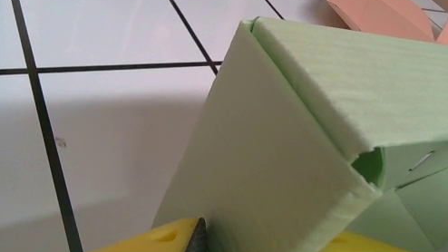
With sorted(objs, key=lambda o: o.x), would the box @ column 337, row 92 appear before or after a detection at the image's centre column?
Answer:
after
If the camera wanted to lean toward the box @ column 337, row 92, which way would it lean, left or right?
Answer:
right
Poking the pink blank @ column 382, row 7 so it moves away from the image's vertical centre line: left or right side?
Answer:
left
